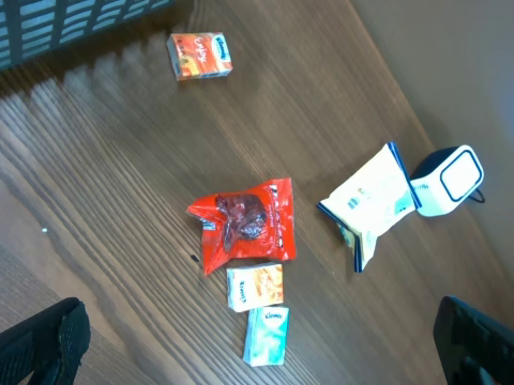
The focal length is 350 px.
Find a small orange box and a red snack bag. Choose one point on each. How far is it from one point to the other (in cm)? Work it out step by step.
Small orange box: pixel (198, 49), depth ≈ 43.6 cm
Red snack bag: pixel (247, 217), depth ≈ 42.6 cm
Offset in the image plane ≈ 22.0 cm
Depth offset = 43.6 - 42.6 = 1.0 cm
Total distance = sqrt(offset in the image plane^2 + depth offset^2) = sqrt(22.0^2 + 1.0^2) = 22.0 cm
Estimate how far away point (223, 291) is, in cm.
45.1
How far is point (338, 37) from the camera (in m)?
0.608
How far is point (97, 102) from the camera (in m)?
0.395
